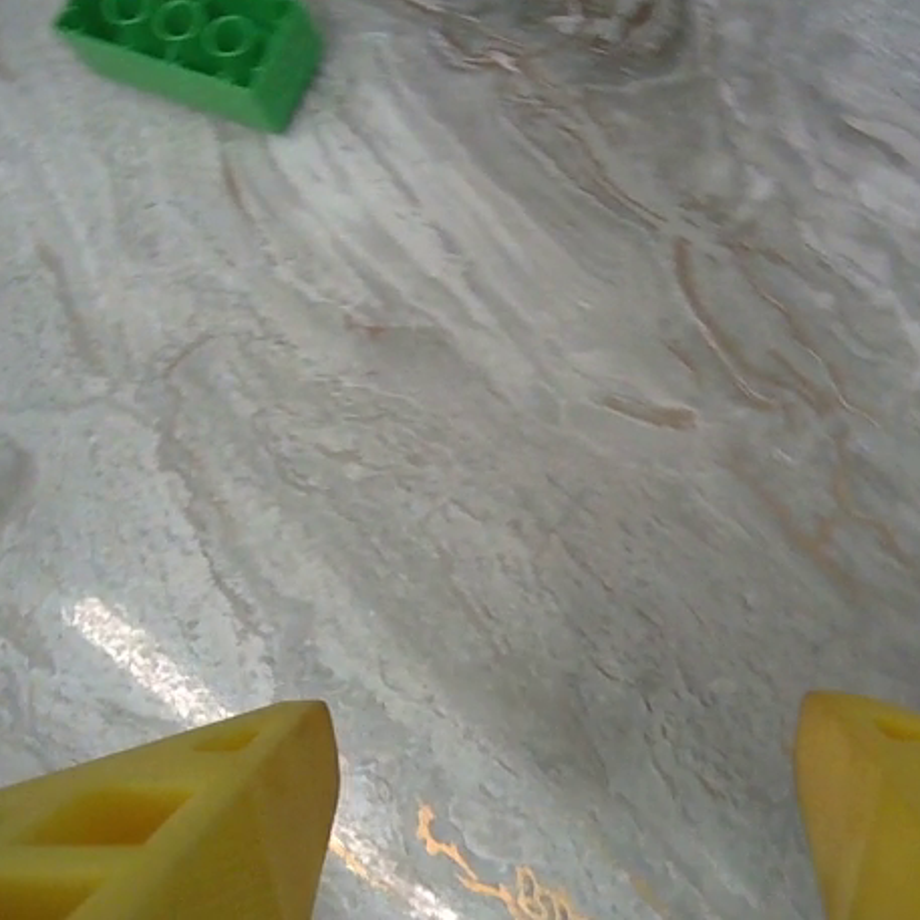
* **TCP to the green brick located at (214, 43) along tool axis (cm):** 17.3
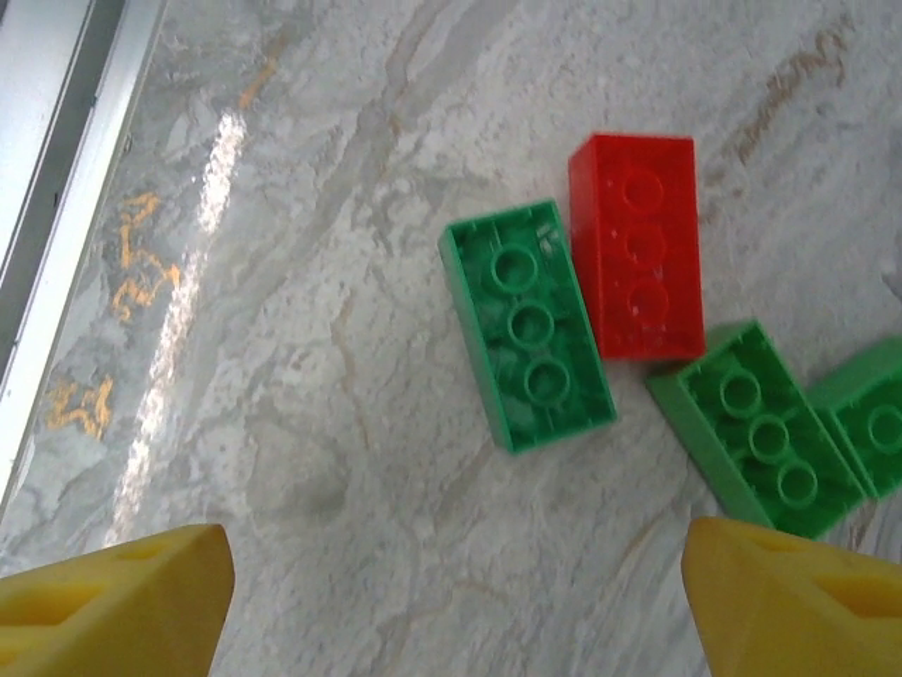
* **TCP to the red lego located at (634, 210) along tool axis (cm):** 8.8
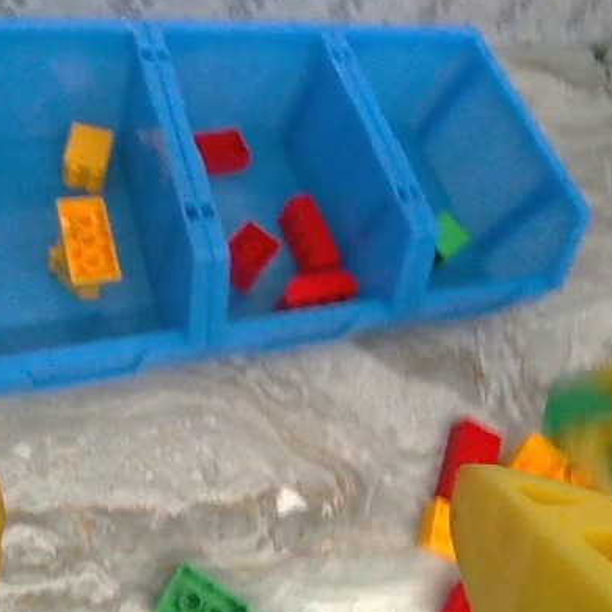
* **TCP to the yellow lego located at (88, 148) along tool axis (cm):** 40.2
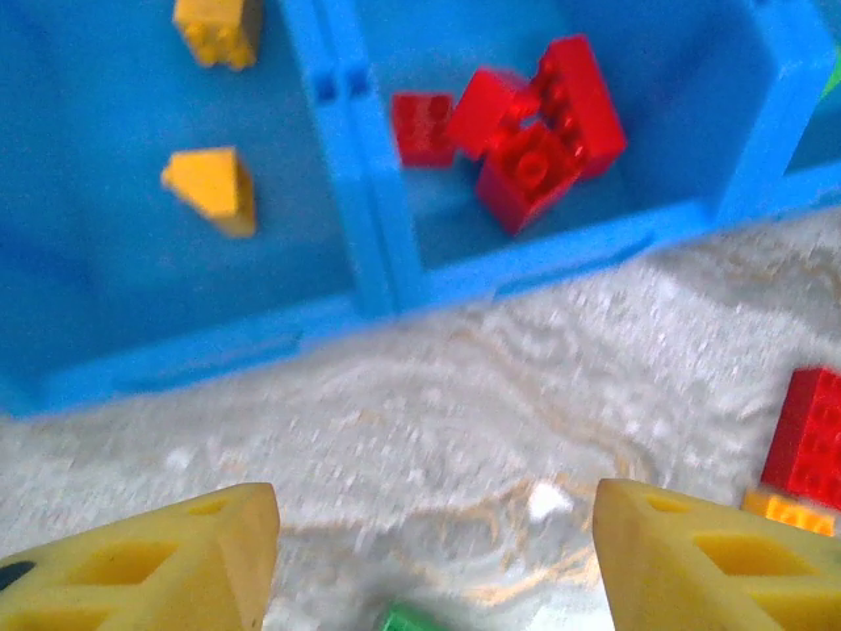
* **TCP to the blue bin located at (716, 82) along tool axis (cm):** 14.6
